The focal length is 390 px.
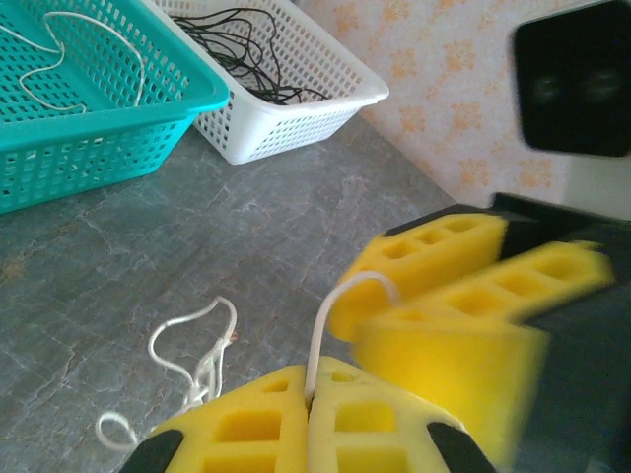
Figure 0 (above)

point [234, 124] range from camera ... 37.6 cm
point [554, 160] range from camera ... 57.7 cm
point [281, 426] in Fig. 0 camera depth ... 6.4 cm
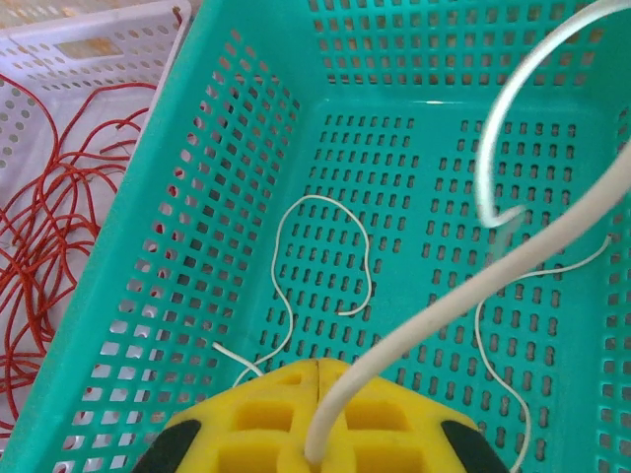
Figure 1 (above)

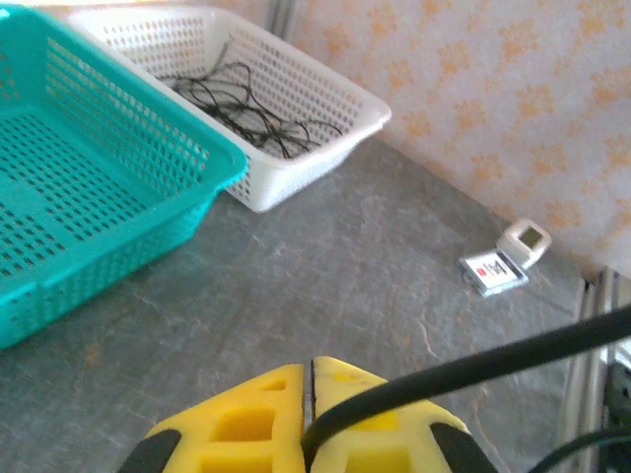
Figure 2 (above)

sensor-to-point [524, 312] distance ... 48.3 cm
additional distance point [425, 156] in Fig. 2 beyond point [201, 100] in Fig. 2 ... 15.2 cm
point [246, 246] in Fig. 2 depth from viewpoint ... 42.1 cm
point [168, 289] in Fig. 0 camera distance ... 30.2 cm
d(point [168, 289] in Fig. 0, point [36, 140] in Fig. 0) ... 13.8 cm
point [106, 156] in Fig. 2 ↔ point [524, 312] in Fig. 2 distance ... 53.8 cm
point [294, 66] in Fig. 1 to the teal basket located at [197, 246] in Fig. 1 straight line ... 14.1 cm
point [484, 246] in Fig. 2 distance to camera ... 55.6 cm
